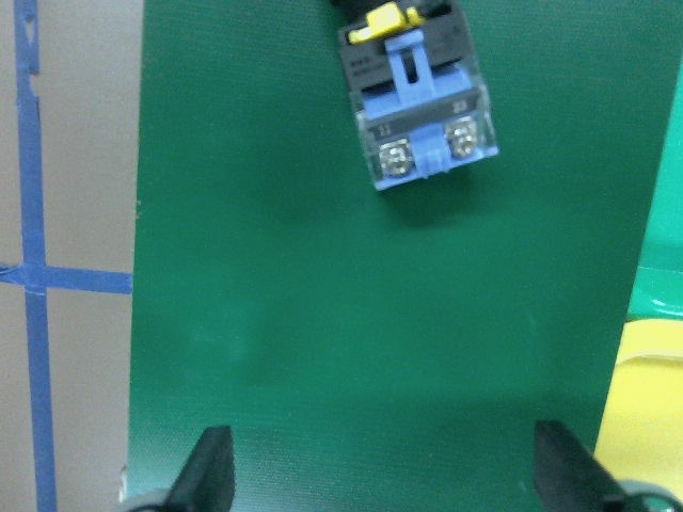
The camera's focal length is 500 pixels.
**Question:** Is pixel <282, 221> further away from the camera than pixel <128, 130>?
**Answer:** No.

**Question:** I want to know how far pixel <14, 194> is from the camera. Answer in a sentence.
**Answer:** The distance between the lens and pixel <14, 194> is 217 millimetres.

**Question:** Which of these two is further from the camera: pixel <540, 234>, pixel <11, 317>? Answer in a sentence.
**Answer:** Of the pair pixel <540, 234> and pixel <11, 317>, the one farther out is pixel <11, 317>.

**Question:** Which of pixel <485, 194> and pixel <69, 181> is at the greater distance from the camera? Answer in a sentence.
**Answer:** Between pixel <69, 181> and pixel <485, 194>, the one that lies farther from the camera is pixel <69, 181>.

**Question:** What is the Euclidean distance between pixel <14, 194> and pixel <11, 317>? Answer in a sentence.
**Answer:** Pixel <14, 194> and pixel <11, 317> sit about 57 millimetres from each other.

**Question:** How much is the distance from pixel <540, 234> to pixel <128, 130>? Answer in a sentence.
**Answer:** Going straight from pixel <540, 234> to pixel <128, 130> covers 170 millimetres.

